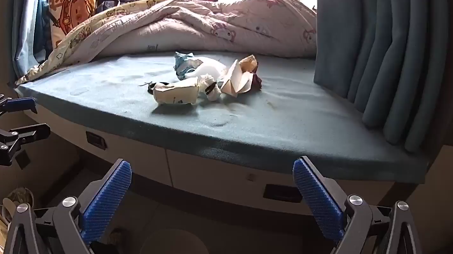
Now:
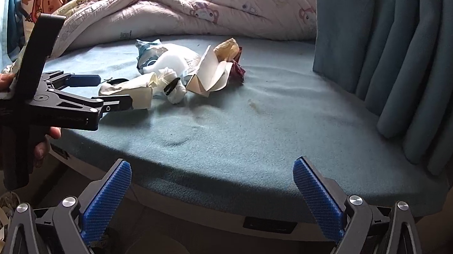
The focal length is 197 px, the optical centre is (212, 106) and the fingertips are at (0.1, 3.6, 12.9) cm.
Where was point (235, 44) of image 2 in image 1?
[254, 59]
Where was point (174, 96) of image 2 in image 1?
[212, 95]
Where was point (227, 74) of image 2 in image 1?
[250, 81]
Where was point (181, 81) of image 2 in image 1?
[217, 85]
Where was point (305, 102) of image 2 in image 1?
[308, 103]
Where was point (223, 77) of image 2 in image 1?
[248, 83]
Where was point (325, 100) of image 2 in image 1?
[323, 102]
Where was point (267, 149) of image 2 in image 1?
[282, 128]
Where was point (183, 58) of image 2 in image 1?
[217, 68]
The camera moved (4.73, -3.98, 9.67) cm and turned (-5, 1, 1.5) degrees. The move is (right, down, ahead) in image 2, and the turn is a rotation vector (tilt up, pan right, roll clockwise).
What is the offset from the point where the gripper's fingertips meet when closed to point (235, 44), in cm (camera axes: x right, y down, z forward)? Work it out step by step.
Same point in image 1: (254, 59)
Lens distortion: too large to triangulate
Depth ≈ 34.9 cm
Right of the camera ≈ 4.3 cm
Down from the camera ≈ -11.5 cm
From the fingertips = (right, down, depth) - fingertips = (4.3, -11.5, 34.9) - (0.1, 3.6, 12.9) = (4.2, -15.1, 22.0) cm
Would closing now pinch that exact spot? no
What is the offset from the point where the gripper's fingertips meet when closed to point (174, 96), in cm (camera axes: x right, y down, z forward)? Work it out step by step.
Same point in image 1: (212, 95)
Lens distortion: small
Without the rotation = (212, 95) rotated by (5, -1, -1.5) degrees = (208, 78)
Disparity in x = 208 - 174 = 34 px
Pixels from centre = 208 - 212 = -4 px
Depth = (focal length × move right - pixels from centre × move ahead) / disparity = (197 × 4.73 - (-4) × 9.67) / 34 = (931.81 - (-38.68)) / 34 = 970.49 / 34 = 28.5 cm
Right of the camera = (x - centre x) × depth / focal length = (174 - 212) × 28.5 / 197 = -5.5 cm
Down from the camera = (y - centre y) × depth / focal length = (96 - 106) × 28.5 / 197 = -1.4 cm
From the fingertips = (right, down, depth) - fingertips = (-5.5, -1.4, 28.5) - (0.1, 3.6, 12.9) = (-5.6, -5.0, 15.6) cm
Would closing now pinch that exact spot? no
